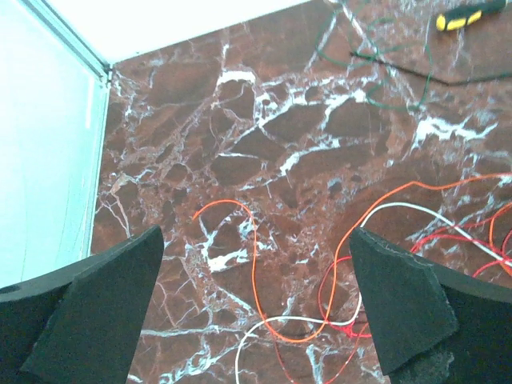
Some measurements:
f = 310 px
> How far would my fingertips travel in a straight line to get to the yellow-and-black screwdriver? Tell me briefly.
The yellow-and-black screwdriver is located 44.0 centimetres from the end effector's fingertips.
